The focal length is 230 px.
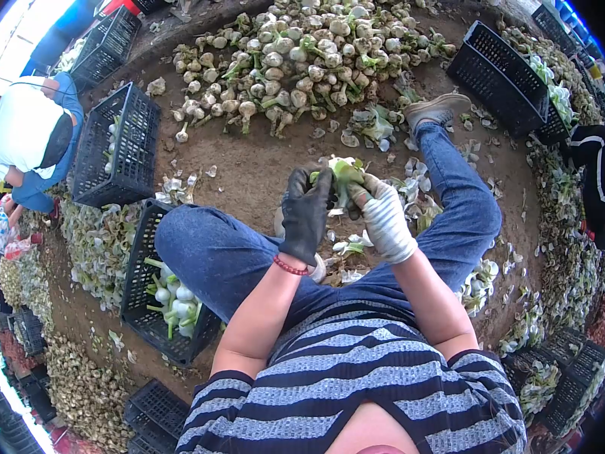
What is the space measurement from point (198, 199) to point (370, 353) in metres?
0.789

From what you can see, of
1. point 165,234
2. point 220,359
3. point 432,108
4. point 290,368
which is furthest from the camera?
point 432,108

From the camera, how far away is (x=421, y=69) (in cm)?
72.0

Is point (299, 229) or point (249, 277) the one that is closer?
point (299, 229)

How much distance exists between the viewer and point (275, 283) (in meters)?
0.337

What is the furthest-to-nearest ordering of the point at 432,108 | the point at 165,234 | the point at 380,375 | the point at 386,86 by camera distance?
1. the point at 386,86
2. the point at 432,108
3. the point at 165,234
4. the point at 380,375

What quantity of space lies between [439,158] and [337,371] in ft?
1.944

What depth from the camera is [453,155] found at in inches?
20.68

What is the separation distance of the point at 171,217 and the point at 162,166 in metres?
0.604

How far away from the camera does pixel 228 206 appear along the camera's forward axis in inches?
31.55

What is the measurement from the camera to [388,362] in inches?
8.27

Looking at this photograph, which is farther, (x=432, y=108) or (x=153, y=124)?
(x=153, y=124)

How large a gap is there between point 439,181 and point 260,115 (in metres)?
0.631

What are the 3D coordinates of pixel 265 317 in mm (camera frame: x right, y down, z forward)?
(-55, 136, 328)

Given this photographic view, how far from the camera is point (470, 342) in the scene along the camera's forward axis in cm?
24.4

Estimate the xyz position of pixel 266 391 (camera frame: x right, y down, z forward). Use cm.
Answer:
(-3.7, 17.9, 20.6)

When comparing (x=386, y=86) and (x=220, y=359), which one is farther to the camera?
(x=386, y=86)

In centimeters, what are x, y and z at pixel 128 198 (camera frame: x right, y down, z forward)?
(-67.6, -11.6, 71.3)

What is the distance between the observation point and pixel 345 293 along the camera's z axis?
45.3 centimetres

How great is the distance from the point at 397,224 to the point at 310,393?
0.241m

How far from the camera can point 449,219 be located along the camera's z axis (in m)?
0.451

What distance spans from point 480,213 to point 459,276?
0.148 metres

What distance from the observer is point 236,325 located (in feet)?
1.089
